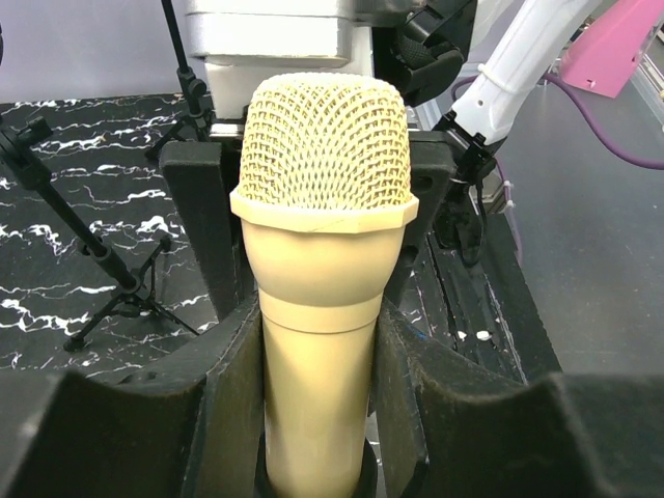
Give me the difference in range between the surface at column 450, row 328 and the thin tripod stand at column 120, row 270, the first being farther. Answer in m. 0.136
Estimate depth: the surface at column 599, row 126. Answer in m. 0.727
How much farther into the scene does the surface at column 118, row 211 lie than the surface at column 381, row 146 in m? 0.477
